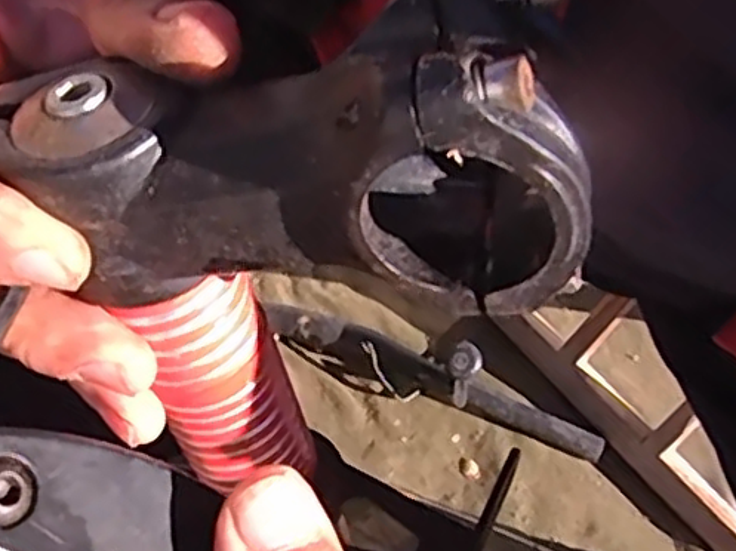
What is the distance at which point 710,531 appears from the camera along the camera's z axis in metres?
0.70

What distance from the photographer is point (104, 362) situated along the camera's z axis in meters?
0.17

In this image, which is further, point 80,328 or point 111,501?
point 80,328

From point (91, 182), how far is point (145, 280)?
25 millimetres

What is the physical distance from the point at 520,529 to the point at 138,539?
61.0 cm

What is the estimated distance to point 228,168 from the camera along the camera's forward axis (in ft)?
0.47

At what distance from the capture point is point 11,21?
0.574 feet

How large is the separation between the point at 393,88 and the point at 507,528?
63.9 cm

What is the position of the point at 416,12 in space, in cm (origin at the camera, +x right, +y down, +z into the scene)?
(0.8, -4.2, 13.6)

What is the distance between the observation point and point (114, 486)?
0.14m

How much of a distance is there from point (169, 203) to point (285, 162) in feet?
0.08

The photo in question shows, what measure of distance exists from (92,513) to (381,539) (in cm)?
11.4

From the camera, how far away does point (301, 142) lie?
0.14 metres

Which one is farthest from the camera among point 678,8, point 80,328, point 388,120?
point 678,8

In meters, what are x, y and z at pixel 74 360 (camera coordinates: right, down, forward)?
(-0.059, 0.017, 0.168)

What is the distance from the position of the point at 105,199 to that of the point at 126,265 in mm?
17

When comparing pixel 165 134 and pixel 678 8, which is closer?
pixel 165 134

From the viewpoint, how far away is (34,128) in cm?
14.9

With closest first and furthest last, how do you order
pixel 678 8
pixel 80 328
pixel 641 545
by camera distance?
pixel 80 328 → pixel 678 8 → pixel 641 545

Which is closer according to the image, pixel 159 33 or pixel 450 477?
pixel 159 33

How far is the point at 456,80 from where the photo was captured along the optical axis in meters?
0.12

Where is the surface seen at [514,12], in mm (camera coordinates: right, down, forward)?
(24, -42, 135)

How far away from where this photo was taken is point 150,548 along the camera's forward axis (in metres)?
0.14
